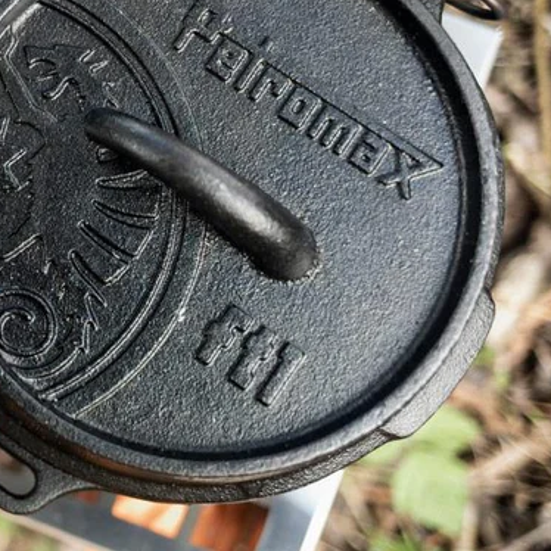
> Can u tell how long the lid lifting handle at column 212, row 195 is
Use centimeters.
7.0 centimeters
